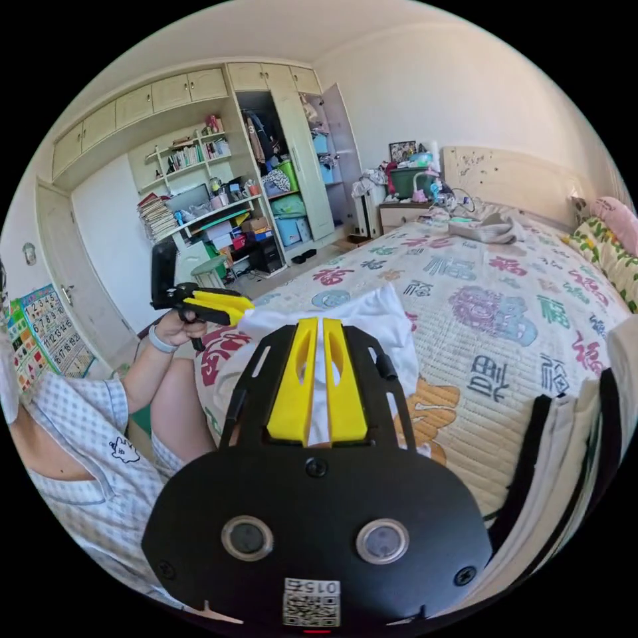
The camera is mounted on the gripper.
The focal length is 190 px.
Work out which of the spot at 325,219 and the spot at 426,422 is closer to the camera. -> the spot at 426,422
Between the spot at 436,348 and the spot at 471,279, what's the distance? -> 30.3 cm
Which of the spot at 471,279 and the spot at 252,211 is at the front, depth-wise? -> the spot at 471,279
how about the spot at 436,348, is it farther than 10 cm from the camera
(Y/N) -> Y
Check whether the distance from the camera to the spot at 468,216 exceeds 80 cm. (Y/N) -> Y
Distance of the spot at 284,171 from the lens? -> 198.7 cm
